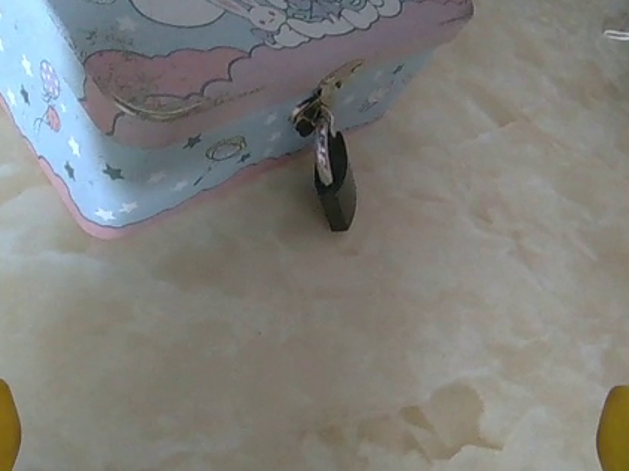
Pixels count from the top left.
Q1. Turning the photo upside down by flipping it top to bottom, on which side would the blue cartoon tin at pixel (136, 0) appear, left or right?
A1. left

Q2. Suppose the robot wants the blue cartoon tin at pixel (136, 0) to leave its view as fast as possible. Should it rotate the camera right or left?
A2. right

